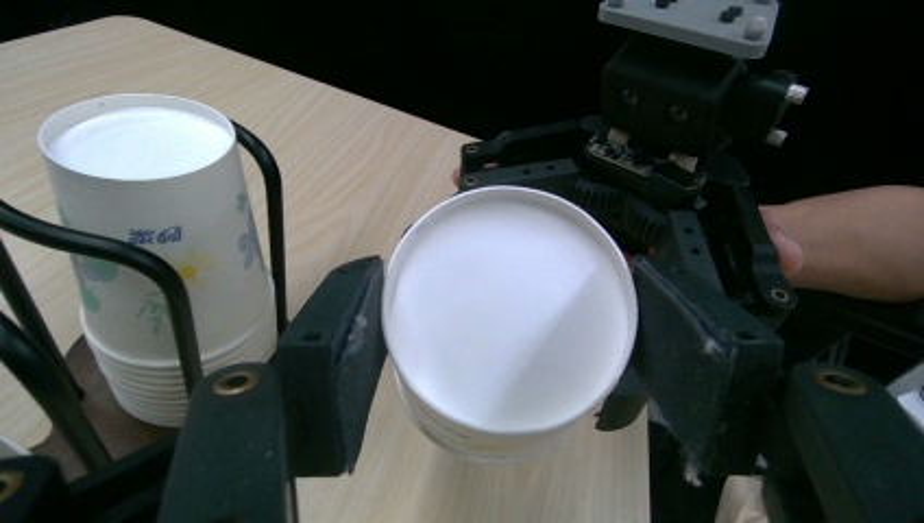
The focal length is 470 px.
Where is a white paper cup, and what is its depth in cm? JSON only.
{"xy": [511, 310], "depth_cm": 9.2}
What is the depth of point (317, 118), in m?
0.454
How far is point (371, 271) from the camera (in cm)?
9.5
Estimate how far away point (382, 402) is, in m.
0.260
